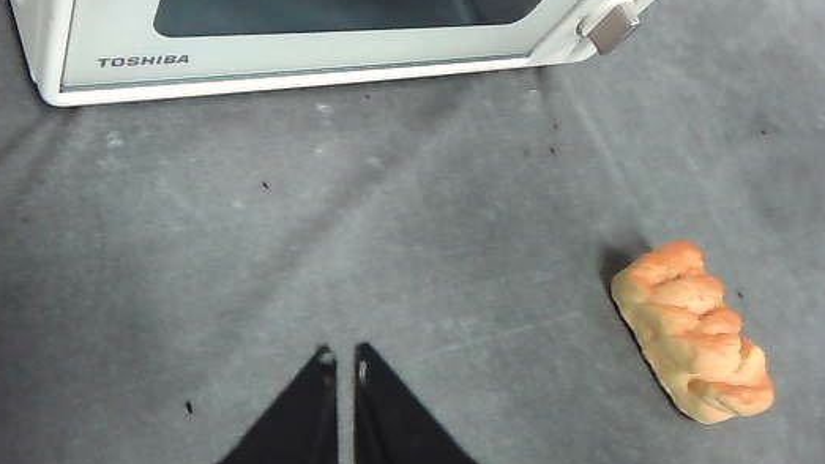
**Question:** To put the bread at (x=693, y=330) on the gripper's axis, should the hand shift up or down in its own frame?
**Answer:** Down.

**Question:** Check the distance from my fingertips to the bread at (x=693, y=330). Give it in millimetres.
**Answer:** 341 mm.

